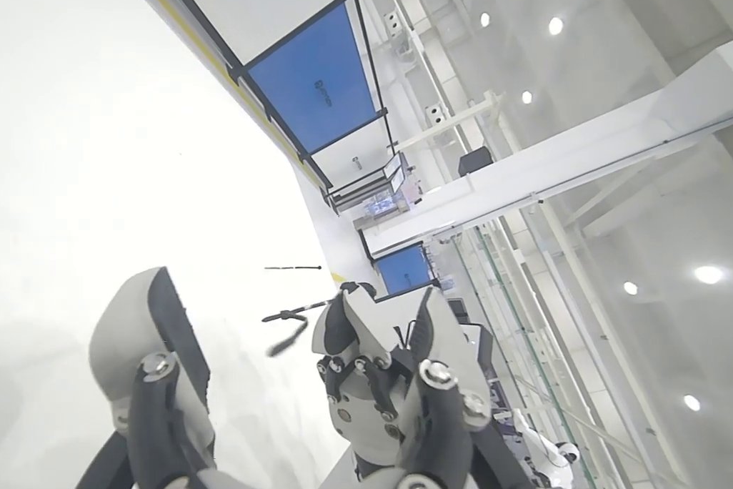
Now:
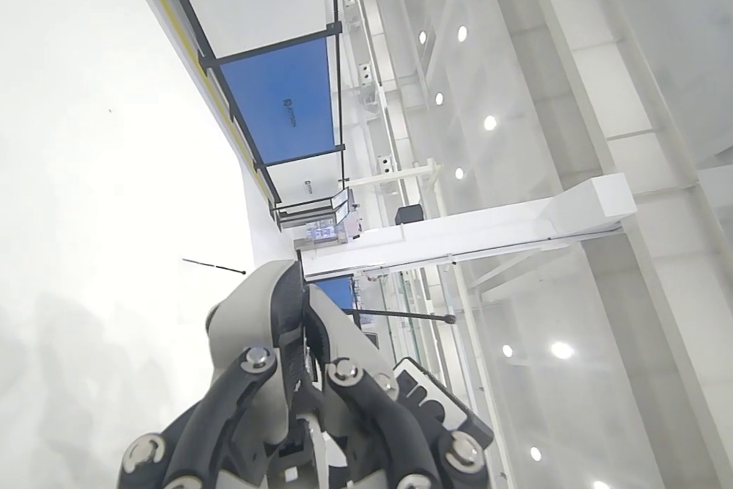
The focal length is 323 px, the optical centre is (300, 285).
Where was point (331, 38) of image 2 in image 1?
[349, 1]
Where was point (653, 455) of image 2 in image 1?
out of view
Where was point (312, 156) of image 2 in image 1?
[355, 131]
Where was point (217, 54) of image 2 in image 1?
[243, 61]
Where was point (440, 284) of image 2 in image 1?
[527, 229]
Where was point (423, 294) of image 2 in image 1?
[508, 245]
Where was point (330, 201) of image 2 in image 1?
[383, 172]
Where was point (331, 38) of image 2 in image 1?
[350, 1]
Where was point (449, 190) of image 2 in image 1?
[517, 120]
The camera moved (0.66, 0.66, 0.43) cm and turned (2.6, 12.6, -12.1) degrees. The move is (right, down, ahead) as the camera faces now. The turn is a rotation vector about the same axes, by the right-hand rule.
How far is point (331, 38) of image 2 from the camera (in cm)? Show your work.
Same point in image 1: (349, 1)
Lens distortion: small
With the camera's turn undone = (349, 1) rotated by (-2.6, -12.6, 12.1) degrees = (331, 41)
Parallax in y = 41 - 38 = 3 px, too small to triangulate
Estimated depth ≈ 220.5 cm
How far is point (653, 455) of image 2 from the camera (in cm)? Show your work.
Same point in image 1: out of view, so can't triangulate
Estimated depth ≈ 246.0 cm
